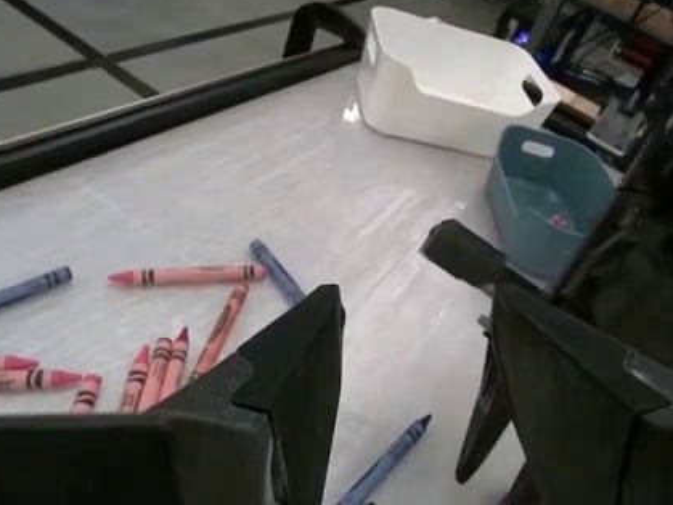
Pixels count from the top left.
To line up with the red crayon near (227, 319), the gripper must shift left.
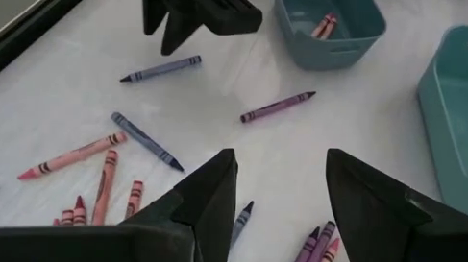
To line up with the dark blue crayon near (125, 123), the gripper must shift left.
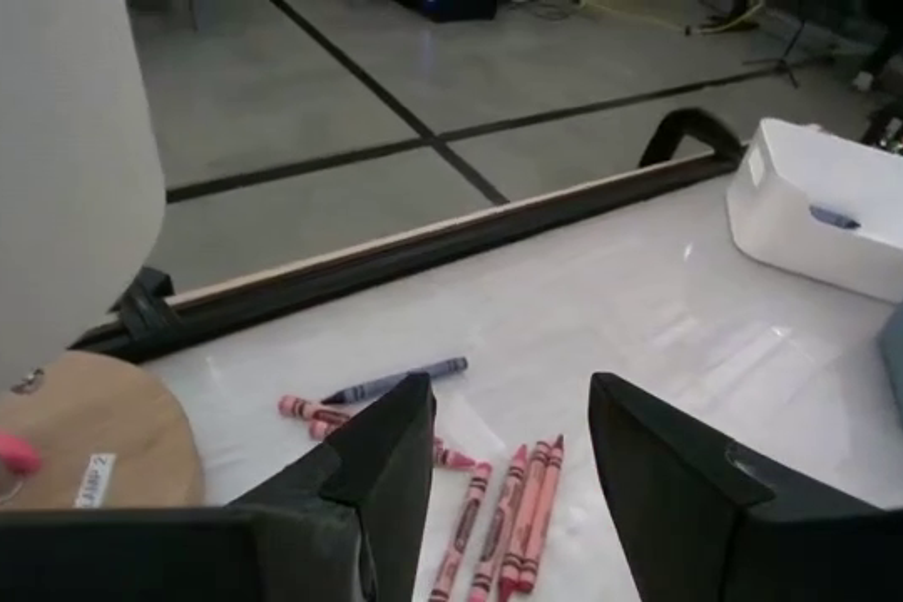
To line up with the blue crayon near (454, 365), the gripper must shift left.
